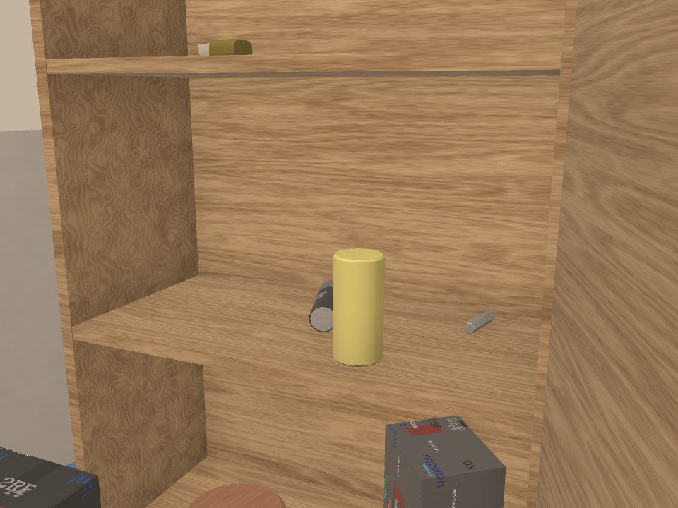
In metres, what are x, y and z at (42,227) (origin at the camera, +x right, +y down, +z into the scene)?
(-0.425, -0.038, 0.970)

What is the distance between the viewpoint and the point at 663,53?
21.4 cm

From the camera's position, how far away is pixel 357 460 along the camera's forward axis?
0.629m

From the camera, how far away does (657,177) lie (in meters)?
0.216

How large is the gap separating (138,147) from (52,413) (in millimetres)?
634

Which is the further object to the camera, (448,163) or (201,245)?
(201,245)

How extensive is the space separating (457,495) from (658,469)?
0.914 ft

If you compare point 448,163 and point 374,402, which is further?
point 374,402

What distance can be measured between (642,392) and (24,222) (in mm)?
912

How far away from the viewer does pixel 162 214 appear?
0.599 m

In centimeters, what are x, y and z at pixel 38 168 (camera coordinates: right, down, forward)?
(-42.3, -12.1, 95.2)

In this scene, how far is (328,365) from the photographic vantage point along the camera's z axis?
44.3cm

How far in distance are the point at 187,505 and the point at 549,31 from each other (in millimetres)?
505

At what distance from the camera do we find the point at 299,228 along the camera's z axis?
601 millimetres

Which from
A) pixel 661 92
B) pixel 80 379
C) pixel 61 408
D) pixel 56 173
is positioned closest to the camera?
pixel 661 92

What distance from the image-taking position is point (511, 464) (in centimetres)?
56.6

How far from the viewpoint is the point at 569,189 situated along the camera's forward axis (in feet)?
1.077
